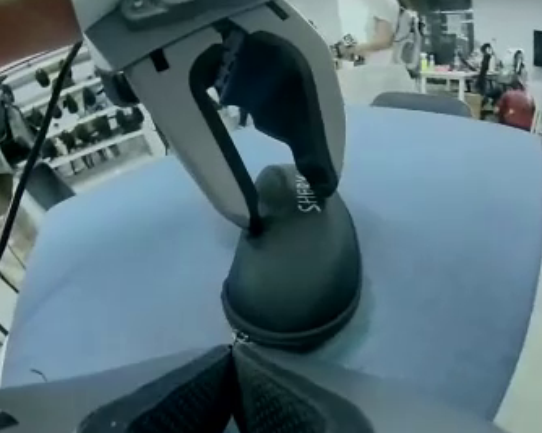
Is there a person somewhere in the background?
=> Yes, someone in light clothing is standing behind the table.
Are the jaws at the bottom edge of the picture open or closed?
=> They look closed, with the tips together.
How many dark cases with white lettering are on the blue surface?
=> Just one.
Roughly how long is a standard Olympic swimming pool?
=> 50 metres.
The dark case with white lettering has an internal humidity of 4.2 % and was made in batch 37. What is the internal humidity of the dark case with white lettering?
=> The internal humidity of the case is 4.2 %.
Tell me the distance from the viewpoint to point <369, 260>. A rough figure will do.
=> Maybe 0.18 metres.
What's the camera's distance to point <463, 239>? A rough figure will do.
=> Its depth is about 0.18 metres.
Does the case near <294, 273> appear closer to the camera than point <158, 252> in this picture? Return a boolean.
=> true
